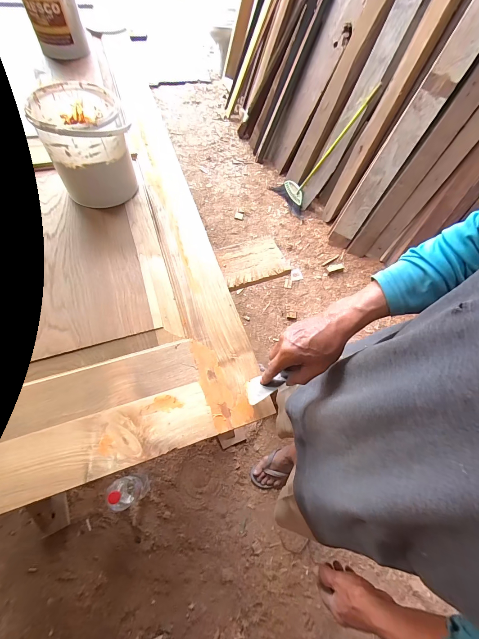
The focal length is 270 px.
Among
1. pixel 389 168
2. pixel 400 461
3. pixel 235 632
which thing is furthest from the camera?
pixel 389 168

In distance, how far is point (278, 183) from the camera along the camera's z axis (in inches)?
78.49

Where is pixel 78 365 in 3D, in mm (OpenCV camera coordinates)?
(-299, 85, 506)

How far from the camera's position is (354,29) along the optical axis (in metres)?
1.338

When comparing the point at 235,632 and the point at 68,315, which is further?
the point at 235,632

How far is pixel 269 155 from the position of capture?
80.94 inches

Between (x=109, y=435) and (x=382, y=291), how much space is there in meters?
0.474

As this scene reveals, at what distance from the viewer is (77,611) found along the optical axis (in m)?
0.871

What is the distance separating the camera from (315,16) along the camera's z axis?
1.564 m

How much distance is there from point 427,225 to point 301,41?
142.5 cm

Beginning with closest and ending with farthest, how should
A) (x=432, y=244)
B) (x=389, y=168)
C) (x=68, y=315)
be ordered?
(x=432, y=244) < (x=68, y=315) < (x=389, y=168)

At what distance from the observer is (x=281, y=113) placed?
192.7 centimetres

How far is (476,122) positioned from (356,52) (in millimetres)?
694

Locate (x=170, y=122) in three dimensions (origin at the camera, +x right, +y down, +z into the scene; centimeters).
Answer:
(-58.3, -167.1, 231.5)

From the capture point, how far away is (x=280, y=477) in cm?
106.5

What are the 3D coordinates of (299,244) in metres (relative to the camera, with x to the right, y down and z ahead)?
(0.376, -0.472, 1.719)

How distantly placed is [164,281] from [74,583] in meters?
1.076

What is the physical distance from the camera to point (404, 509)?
0.748 ft

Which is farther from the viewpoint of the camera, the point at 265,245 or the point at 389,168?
the point at 389,168

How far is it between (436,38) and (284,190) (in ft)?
3.171

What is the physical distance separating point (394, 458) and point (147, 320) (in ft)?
1.527

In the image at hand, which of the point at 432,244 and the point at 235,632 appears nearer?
the point at 432,244

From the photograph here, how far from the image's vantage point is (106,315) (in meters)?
0.557
